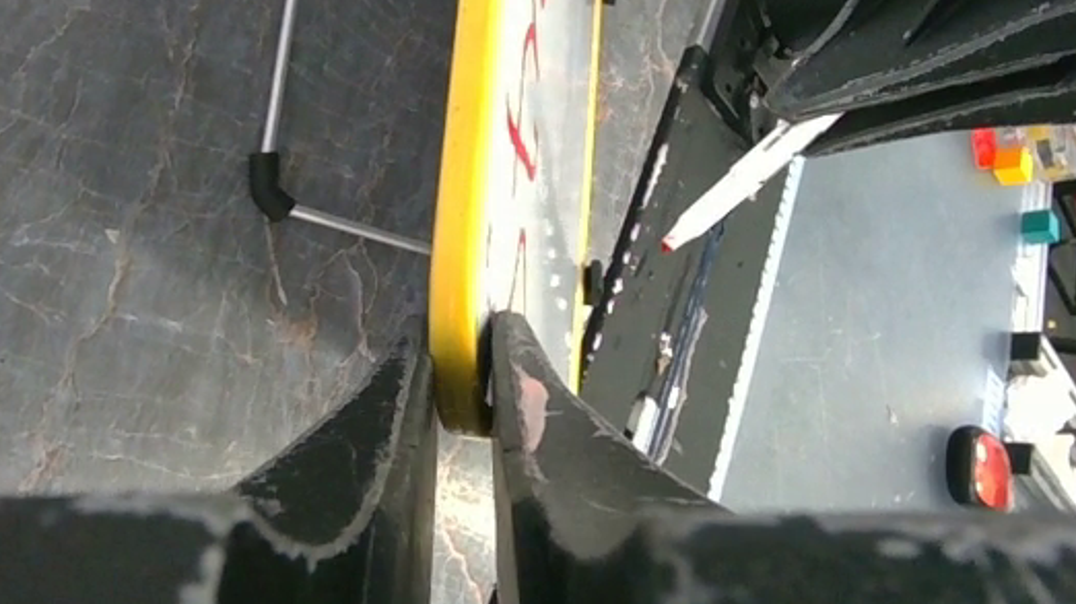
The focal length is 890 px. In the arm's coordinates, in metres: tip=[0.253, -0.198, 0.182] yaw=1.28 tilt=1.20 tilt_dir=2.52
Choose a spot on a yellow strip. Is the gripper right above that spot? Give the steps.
Yellow strip: pixel (456, 248)
Going straight down, the gripper lands at: (114, 368)
Error right in the image ≈ -0.018 m (as if seen from straight overhead; perspective puts the point's pixel right of the landing spot)
Error up in the image ≈ 0.009 m
Image right, in the arm's axes = (cos(yaw), sin(yaw)) = (cos(1.28), sin(1.28)) = (0.287, 0.958)
Image up, in the arm's axes = (-sin(yaw), cos(yaw)) = (-0.958, 0.287)
Move = error right · image right + error up · image up = -0.018 · (0.287, 0.958) + 0.009 · (-0.958, 0.287) = (-0.014, -0.015) m
Goal = tip + move = (0.253, -0.198) + (-0.014, -0.015) = (0.239, -0.213) m
Length of the move = √((-0.014)² + (-0.015)²) = 0.021 m
Lined up (within 0.02 m)? 0.021 ≥ 0.02, so no
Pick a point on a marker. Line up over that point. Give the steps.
Marker: pixel (790, 137)
Going straight down, the gripper lands at: (114, 368)
Error right in the image ≈ 0.136 m
Error up in the image ≈ 0.064 m
Image right, in the arm's axes = (cos(yaw), sin(yaw)) = (cos(1.28), sin(1.28)) = (0.287, 0.958)
Image up, in the arm's axes = (-sin(yaw), cos(yaw)) = (-0.958, 0.287)
Move = error right · image right + error up · image up = 0.136 · (0.287, 0.958) + 0.064 · (-0.958, 0.287) = (-0.022, 0.149) m
Goal = tip + move = (0.253, -0.198) + (-0.022, 0.149) = (0.231, -0.049) m
Length of the move = √((-0.022)² + 0.149²) = 0.151 m
Already lined up (within 0.02 m)? 0.151 ≥ 0.02, so no
